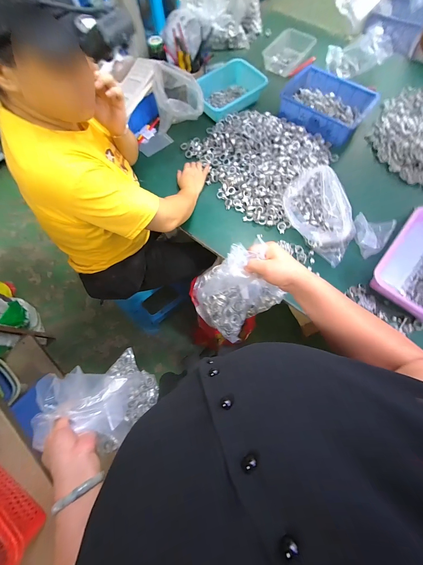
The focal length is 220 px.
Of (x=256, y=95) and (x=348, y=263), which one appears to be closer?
(x=348, y=263)

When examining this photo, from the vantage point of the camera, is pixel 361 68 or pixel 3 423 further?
pixel 361 68

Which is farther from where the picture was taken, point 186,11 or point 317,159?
point 186,11

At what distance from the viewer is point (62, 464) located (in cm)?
31.9

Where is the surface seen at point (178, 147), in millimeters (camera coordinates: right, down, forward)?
(-127, -514, 836)

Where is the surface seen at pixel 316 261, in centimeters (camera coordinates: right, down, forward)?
(31.9, -6.4, 66.4)

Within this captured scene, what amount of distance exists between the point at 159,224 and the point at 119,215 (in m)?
0.10

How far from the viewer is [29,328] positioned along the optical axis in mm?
1243

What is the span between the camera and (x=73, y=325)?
1366 millimetres

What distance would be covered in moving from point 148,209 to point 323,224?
50.9 centimetres

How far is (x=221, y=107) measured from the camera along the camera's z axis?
2.770 feet

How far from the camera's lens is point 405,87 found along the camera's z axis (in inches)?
32.68

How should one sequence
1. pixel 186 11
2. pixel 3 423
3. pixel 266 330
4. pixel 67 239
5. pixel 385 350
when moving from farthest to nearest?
pixel 266 330, pixel 186 11, pixel 3 423, pixel 67 239, pixel 385 350

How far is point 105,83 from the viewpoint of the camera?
1.540ft

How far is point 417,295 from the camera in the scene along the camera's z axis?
599mm

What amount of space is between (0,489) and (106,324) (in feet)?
2.72

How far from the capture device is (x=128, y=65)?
81.3 centimetres

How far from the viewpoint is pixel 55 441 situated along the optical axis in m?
0.34

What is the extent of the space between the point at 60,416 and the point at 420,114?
1405 millimetres

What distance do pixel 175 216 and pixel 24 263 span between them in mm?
1578

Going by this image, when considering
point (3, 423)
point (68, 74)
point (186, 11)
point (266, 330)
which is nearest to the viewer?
point (68, 74)

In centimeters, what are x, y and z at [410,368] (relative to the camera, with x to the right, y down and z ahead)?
(25.1, 10.8, 27.7)

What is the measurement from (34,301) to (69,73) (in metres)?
1.51
